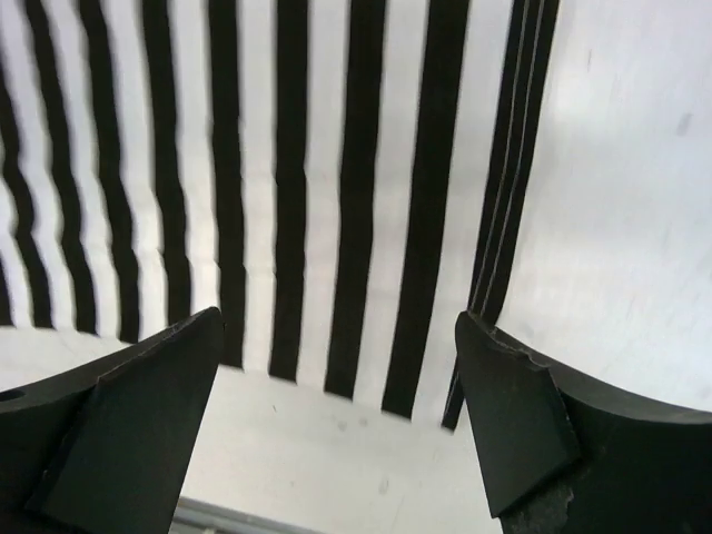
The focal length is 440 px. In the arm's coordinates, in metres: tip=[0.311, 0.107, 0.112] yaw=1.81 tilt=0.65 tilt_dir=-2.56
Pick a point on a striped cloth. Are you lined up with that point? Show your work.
Striped cloth: pixel (268, 160)
Where the gripper would land if lowered vertically: (389, 255)
Error right in the picture: about -0.069 m
Error up in the picture: about 0.050 m
Picture right, in the arm's axes = (cos(yaw), sin(yaw)) = (cos(1.81), sin(1.81)) = (-0.237, 0.972)
Picture up, in the arm's axes = (-sin(yaw), cos(yaw)) = (-0.972, -0.237)
Move = error right * picture right + error up * picture up = -0.069 * (-0.237, 0.972) + 0.050 * (-0.972, -0.237) = (-0.032, -0.079) m
New position = tip + move = (0.311, 0.107) + (-0.032, -0.079) = (0.279, 0.028) m
Distance to move = sqrt((-0.032)^2 + (-0.079)^2) = 0.085 m
Lined up (within 0.02 m)? 0.085 >= 0.02, so no
